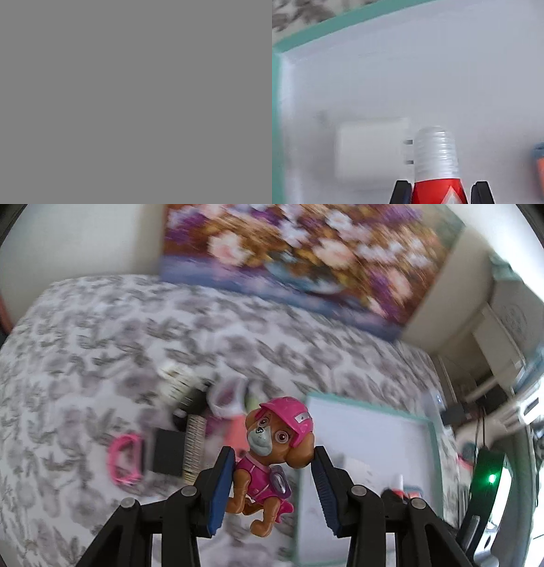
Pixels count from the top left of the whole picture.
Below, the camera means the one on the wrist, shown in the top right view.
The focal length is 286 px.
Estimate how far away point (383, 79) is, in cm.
20.8
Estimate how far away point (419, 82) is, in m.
0.203
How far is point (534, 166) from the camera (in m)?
0.174
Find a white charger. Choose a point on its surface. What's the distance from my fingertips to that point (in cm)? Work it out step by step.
Where the fingertips would meet: at (440, 192), depth ~ 12.9 cm
White charger: at (370, 154), depth ~ 16.1 cm
Forward = object depth - fingertip depth = 16.1 - 12.9 = 3.2 cm
Right of the fingertips ~ -4.0 cm
Down from the fingertips ~ -1.3 cm
Distance = sqrt(forward**2 + right**2 + down**2) = sqrt(3.2**2 + (-4.0)**2 + (-1.3)**2) = 5.3 cm
